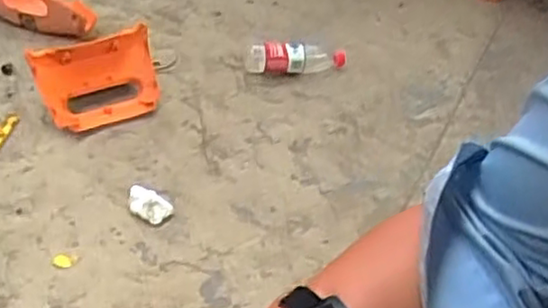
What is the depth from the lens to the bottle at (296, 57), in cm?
153.9
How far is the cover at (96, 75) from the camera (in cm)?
141.7
